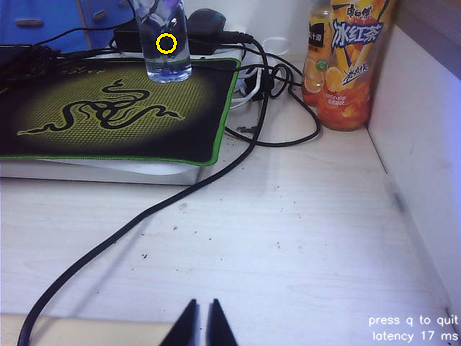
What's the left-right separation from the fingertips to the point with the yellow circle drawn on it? left by 0.077 m
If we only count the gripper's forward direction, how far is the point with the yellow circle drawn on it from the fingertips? around 0.338 m
